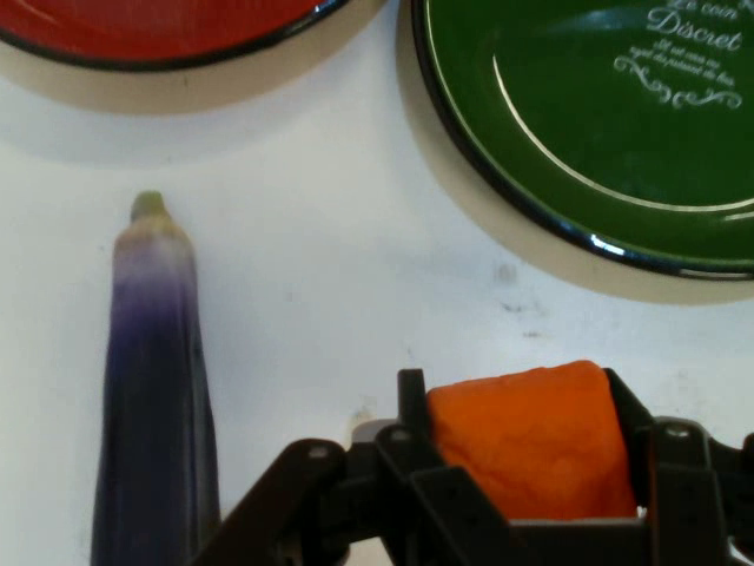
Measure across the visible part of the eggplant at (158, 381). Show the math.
True size ≈ 3.8 cm
Edge pixels: (105, 378), (207, 385)
Apparent size = √((207 − 105)² + (385 − 378)²) = 102 px
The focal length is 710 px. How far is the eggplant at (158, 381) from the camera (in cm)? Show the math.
Depth = focal length × true size / apparent size = 710 × 3.8 / 102 = 26.5 cm
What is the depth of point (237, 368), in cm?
28.8
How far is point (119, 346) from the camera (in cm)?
27.3
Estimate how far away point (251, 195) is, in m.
0.302
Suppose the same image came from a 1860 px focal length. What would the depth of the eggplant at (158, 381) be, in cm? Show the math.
Depth = focal length × true size / apparent size = 1860 × 3.8 / 102 = 69.3 cm
